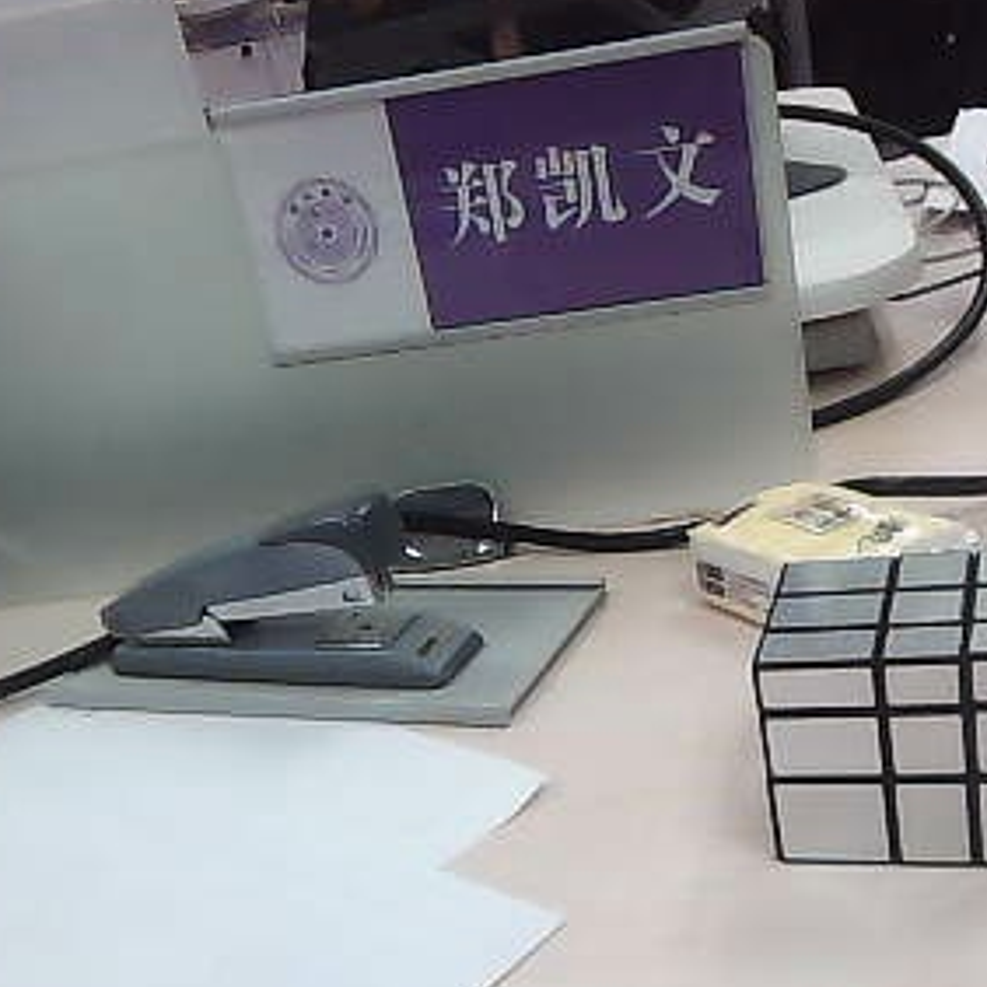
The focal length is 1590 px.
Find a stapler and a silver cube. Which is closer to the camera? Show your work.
Stapler: at (295, 607), depth ≈ 52.2 cm
Silver cube: at (894, 708), depth ≈ 36.7 cm
Comparison: 36.7 < 52.2
Answer: silver cube
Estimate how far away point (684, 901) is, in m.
0.392
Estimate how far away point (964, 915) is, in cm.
36.8
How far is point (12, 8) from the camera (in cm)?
67.2
